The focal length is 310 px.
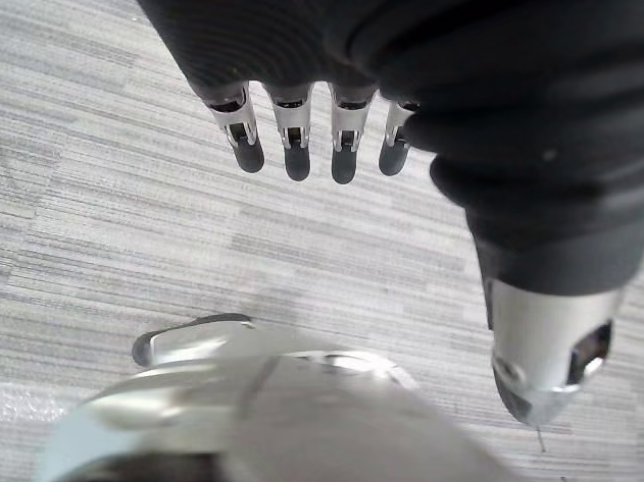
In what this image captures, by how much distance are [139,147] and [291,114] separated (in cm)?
52.0

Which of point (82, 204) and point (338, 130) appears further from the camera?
point (82, 204)

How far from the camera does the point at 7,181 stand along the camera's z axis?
490 millimetres

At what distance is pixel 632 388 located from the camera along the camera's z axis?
0.794 metres

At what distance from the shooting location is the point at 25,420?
45.2cm

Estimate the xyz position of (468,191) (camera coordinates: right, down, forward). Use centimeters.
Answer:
(3.1, -1.0, 6.4)

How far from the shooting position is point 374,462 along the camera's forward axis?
171 mm

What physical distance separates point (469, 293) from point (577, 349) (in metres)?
0.693

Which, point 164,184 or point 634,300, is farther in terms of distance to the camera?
point 634,300

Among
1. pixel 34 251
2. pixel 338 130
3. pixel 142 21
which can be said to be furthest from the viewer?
pixel 142 21

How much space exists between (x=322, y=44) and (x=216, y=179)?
537mm

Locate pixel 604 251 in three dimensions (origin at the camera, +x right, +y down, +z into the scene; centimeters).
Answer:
(5.2, 0.2, 5.5)

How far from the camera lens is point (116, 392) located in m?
0.213

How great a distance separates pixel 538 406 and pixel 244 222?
0.540m

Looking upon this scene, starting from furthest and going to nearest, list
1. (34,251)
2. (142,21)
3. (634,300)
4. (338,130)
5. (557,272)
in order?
1. (634,300)
2. (142,21)
3. (34,251)
4. (338,130)
5. (557,272)

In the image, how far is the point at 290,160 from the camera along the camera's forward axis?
6.93 inches

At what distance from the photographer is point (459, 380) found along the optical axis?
653 millimetres

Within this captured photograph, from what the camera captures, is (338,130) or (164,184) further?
(164,184)

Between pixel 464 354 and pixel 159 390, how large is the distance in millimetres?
644

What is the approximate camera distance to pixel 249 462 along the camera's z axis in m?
0.146

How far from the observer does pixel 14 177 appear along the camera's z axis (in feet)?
1.619

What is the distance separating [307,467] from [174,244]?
1.545 ft

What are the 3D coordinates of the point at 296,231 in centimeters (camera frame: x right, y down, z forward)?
(-4.9, -1.7, 60.0)
